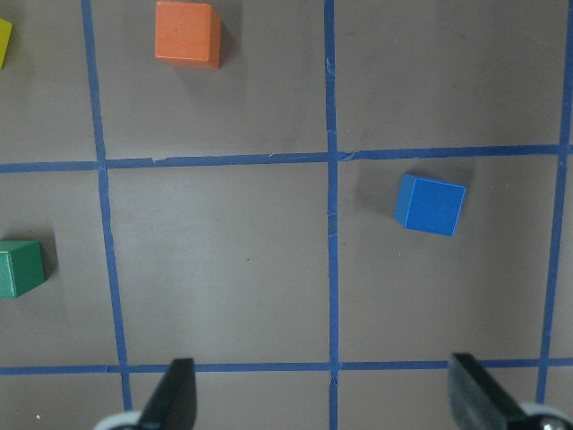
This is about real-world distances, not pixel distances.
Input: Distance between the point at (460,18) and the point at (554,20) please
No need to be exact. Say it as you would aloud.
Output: ninety-two millimetres
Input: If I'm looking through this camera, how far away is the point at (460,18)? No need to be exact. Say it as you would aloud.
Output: four hundred six millimetres
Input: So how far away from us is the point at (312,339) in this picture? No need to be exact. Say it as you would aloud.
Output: four hundred seventy-three millimetres
